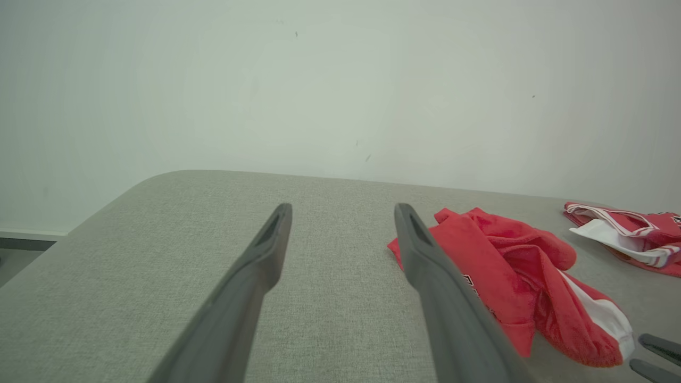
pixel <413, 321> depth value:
24.3 cm
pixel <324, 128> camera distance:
57.5 cm
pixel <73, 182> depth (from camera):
56.5 cm
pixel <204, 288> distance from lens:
24.5 cm
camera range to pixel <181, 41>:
46.2 cm
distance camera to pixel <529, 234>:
23.0 cm
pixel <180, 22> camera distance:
44.6 cm
